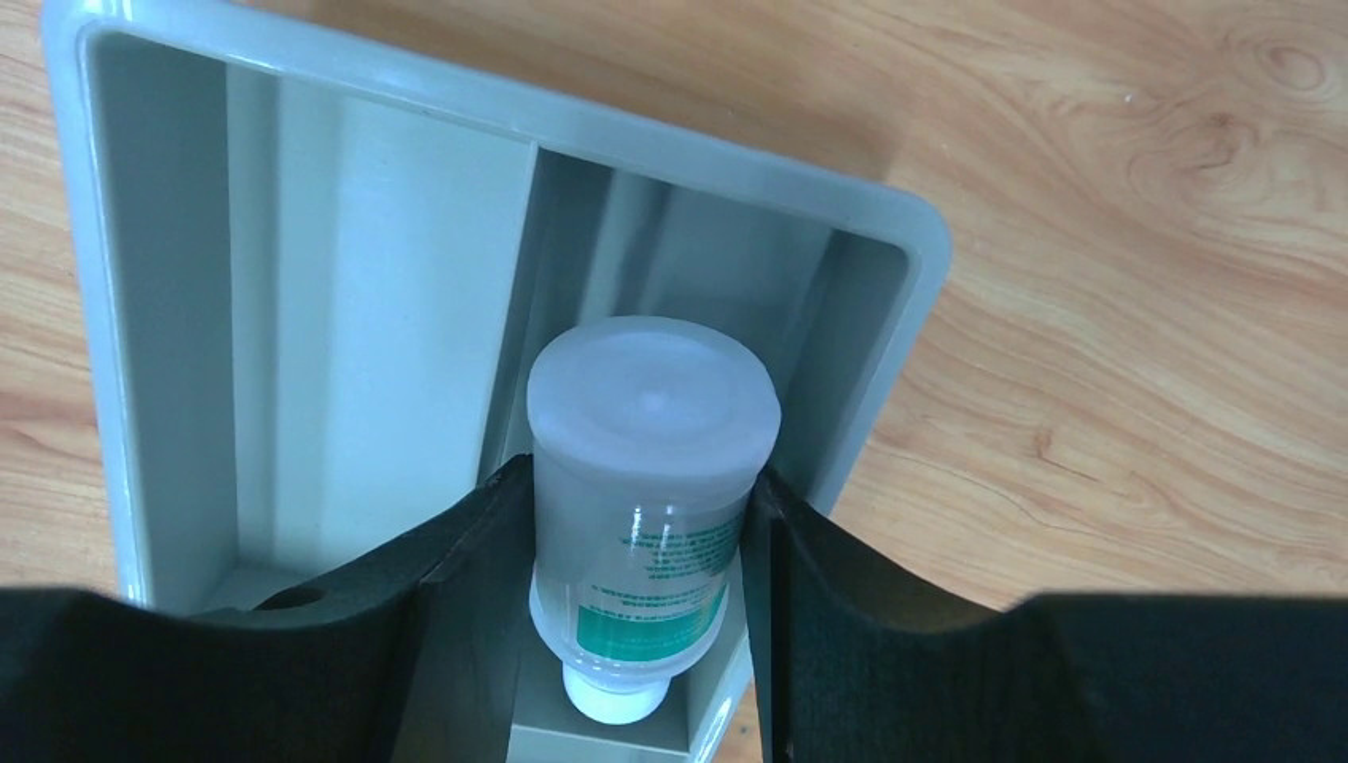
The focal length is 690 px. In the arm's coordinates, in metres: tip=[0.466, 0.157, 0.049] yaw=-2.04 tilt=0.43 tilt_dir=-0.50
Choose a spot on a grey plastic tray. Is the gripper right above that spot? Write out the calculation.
Grey plastic tray: at (96, 239)
Spot straight below the gripper: (640, 467)
Error right in the image: about -0.089 m
Error up in the image: about 0.054 m
Image right, in the arm's axes = (cos(yaw), sin(yaw)) = (cos(-2.04), sin(-2.04)) = (-0.452, -0.892)
Image up, in the arm's axes = (-sin(yaw), cos(yaw)) = (0.892, -0.452)
Move = error right * image right + error up * image up = -0.089 * (-0.452, -0.892) + 0.054 * (0.892, -0.452) = (0.088, 0.055) m
Goal = tip + move = (0.466, 0.157) + (0.088, 0.055) = (0.554, 0.212) m
Distance to move = sqrt(0.088^2 + 0.055^2) = 0.104 m
Lined up (within 0.02 m)? 0.104 >= 0.02, so no
